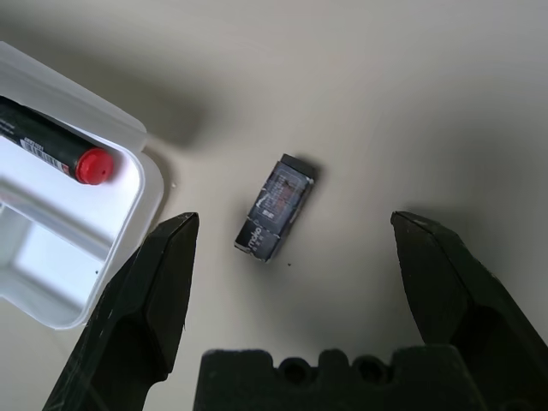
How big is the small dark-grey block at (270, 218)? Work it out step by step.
True size ≈ 4.2 cm
Opposite edges: (251, 254), (301, 161)
Apparent size = sqrt((301 - 251)^2 + (254 - 161)^2) = 106 px
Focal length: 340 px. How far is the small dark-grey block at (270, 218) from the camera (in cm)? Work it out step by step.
Depth = focal length * true size / apparent size = 340 * 4.2 / 106 = 13.5 cm
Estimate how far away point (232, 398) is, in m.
0.056
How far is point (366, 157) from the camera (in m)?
0.136
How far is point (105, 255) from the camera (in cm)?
15.4
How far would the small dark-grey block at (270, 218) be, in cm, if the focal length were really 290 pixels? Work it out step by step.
Depth = focal length * true size / apparent size = 290 * 4.2 / 106 = 11.5 cm
